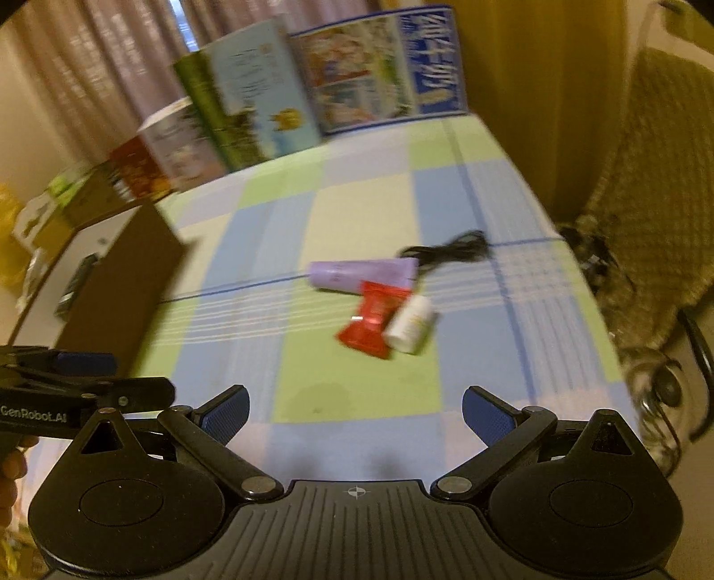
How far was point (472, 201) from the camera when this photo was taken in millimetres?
386

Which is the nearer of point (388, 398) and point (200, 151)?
point (388, 398)

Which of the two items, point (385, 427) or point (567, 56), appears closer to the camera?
point (385, 427)

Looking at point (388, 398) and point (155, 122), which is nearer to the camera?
point (388, 398)

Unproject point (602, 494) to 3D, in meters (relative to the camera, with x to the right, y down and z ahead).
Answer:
(0.048, 0.036, 0.044)

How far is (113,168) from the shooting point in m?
1.17

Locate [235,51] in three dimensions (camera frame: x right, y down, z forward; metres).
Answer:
(-0.201, -0.423, 0.401)

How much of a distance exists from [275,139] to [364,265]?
387 millimetres

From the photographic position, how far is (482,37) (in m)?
0.47

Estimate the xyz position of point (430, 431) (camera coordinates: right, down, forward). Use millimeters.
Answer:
(57, 96, 243)

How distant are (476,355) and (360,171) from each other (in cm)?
34.3

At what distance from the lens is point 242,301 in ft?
1.26

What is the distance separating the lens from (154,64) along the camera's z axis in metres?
1.02

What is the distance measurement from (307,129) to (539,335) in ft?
1.70

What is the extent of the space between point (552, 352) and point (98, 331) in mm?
486

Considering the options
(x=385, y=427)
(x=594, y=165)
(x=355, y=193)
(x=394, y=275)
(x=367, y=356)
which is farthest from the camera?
(x=594, y=165)

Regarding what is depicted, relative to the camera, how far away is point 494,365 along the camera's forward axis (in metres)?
0.26

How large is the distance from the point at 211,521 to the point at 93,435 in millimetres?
46

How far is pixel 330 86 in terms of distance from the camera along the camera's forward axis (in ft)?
1.67

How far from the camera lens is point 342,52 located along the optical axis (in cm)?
45.2

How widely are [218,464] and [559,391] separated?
26.0cm

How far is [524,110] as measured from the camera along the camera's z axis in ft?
1.96

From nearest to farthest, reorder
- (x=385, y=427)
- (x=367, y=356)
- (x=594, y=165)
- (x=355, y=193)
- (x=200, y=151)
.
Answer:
(x=385, y=427) < (x=367, y=356) < (x=355, y=193) < (x=200, y=151) < (x=594, y=165)
